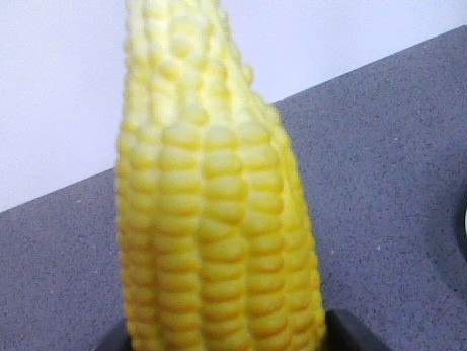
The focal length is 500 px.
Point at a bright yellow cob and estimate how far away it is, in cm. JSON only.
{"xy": [221, 278], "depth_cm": 9.0}
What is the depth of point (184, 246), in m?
0.089
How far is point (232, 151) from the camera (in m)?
0.090
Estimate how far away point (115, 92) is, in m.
0.585
